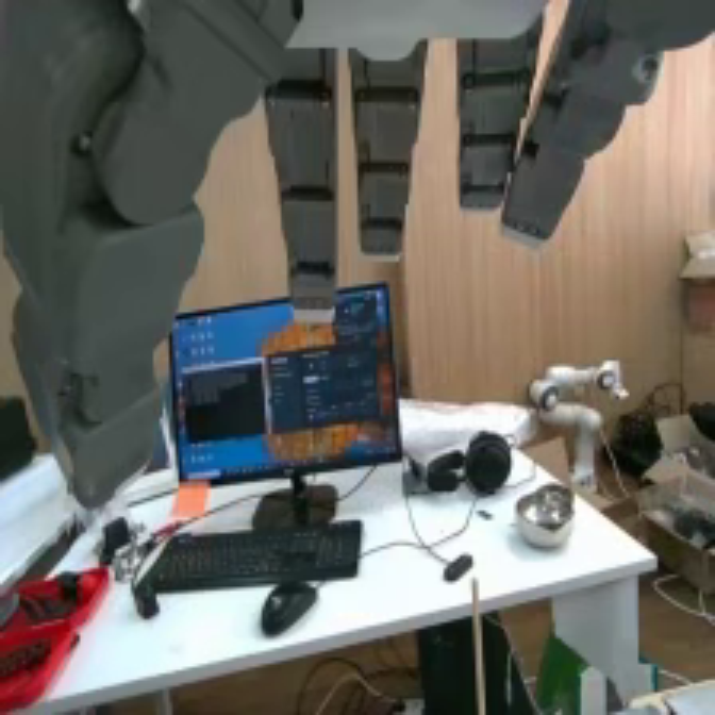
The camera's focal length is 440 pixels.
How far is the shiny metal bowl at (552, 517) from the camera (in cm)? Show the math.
True size ≈ 9.8 cm
Edges: (518, 517), (572, 517)
Size in pixels = 572 − 518 = 54 px
Depth = focal length × true size ÷ size in pixels = 440 × 9.8 ÷ 54 = 79.9 cm
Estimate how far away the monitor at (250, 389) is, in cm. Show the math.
True size ≈ 52.8 cm
Edges: (174, 397), (393, 375)
Size in pixels = √((393 − 174)² + (397 − 375)²) = 220 px
Depth = focal length × true size ÷ size in pixels = 440 × 52.8 ÷ 220 = 105.6 cm
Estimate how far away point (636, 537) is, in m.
1.966
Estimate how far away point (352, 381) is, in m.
1.037
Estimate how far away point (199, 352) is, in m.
1.052
